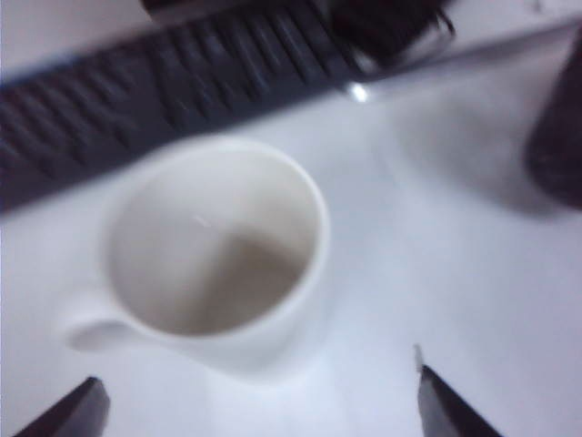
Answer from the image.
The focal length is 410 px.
**Need to know the nearer one: the point at (145, 45) or the point at (156, 190).**
the point at (156, 190)

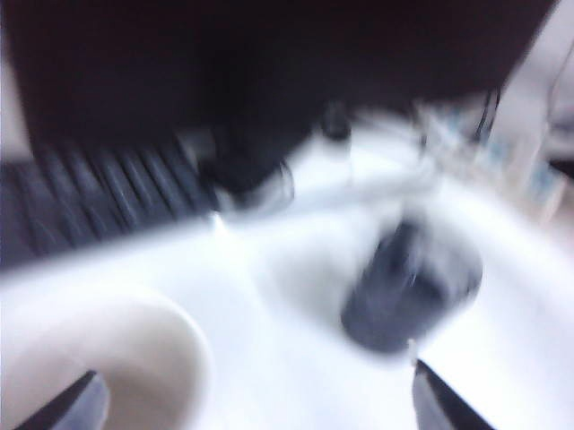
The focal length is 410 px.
**Need to know the nearer one: the point at (430, 271) or the point at (469, 108).**
the point at (430, 271)

